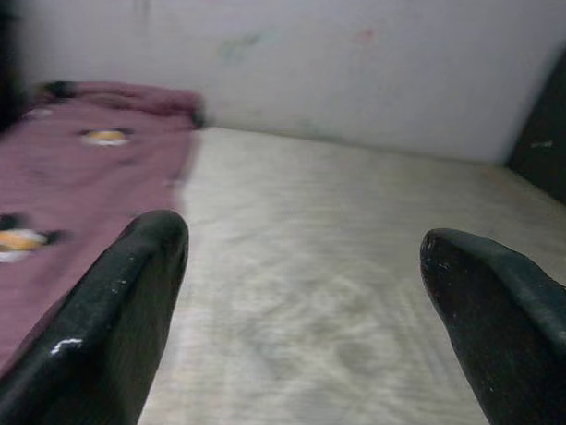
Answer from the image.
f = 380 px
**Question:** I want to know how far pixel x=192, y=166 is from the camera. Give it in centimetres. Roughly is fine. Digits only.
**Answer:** 101

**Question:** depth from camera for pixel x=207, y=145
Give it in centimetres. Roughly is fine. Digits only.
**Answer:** 116

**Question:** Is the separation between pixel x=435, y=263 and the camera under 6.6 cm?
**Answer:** no

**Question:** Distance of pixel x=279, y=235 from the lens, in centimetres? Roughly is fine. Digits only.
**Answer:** 81

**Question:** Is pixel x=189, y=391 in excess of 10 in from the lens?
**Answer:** yes

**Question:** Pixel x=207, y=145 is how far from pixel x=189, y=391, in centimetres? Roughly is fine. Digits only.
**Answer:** 82

